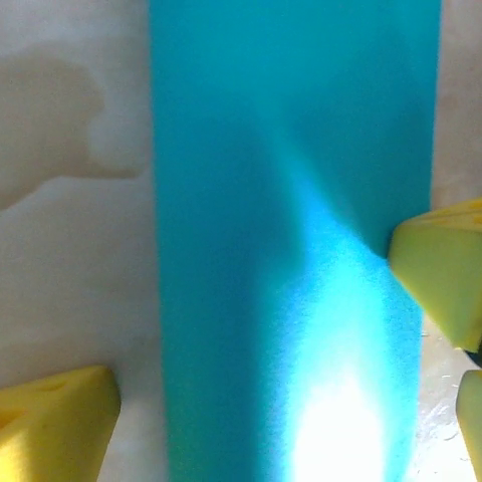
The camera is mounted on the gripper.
[request] to point at the blue sheet located at (294, 105) how must the gripper move in left right and up down
[reply] 0.2cm to the right and 5.9cm up.
[request] Along the gripper's pointing direction, how far is the fingertip plane from the blue sheet located at (294, 105)?
[reply] ~3.9cm.
